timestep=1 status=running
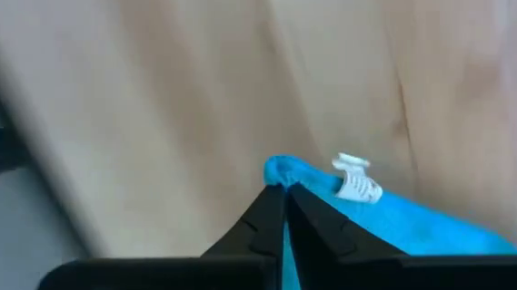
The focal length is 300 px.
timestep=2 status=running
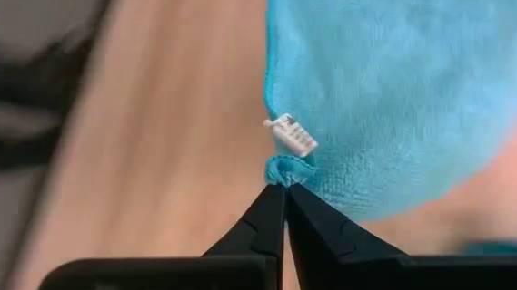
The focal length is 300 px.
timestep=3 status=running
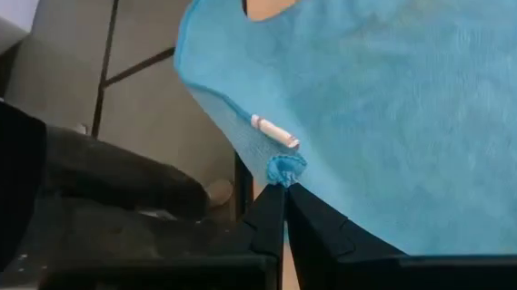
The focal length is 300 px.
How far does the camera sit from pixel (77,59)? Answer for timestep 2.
0.394 m
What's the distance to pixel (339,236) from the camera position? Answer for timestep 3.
0.066 m
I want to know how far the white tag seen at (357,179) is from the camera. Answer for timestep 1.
0.126 m
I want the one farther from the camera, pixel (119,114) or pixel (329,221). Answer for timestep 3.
pixel (119,114)
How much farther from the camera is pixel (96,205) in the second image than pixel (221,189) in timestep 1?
0.192 m
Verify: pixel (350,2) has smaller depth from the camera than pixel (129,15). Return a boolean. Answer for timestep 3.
true
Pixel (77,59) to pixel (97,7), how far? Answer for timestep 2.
0.082 m
